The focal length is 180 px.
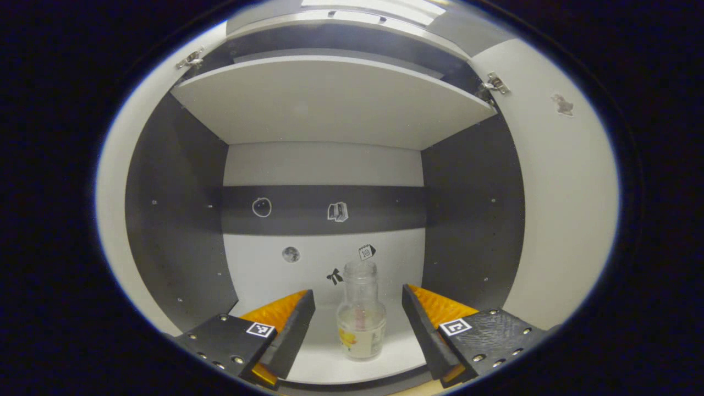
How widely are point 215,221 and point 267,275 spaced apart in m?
0.177

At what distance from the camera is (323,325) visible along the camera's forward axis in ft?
0.928

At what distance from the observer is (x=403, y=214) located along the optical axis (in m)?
0.416

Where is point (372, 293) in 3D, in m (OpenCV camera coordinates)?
(0.023, 0.126, 0.181)

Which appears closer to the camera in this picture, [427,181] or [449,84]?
[449,84]

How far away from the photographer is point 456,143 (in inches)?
12.45

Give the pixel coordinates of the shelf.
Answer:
(329, 363)

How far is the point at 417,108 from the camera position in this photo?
239 mm

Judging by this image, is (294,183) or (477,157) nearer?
(477,157)

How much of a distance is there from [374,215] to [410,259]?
0.550ft

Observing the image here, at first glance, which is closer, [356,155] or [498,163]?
[498,163]

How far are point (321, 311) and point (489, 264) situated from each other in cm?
38.4

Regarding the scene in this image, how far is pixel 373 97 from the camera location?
219mm

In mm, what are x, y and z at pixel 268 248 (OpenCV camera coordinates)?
(-181, 118, 334)

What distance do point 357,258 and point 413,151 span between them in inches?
13.58

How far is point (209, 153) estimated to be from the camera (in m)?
0.249

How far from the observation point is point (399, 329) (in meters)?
0.251

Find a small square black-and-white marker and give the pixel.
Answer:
(259,329)

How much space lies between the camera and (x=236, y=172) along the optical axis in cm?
32.9
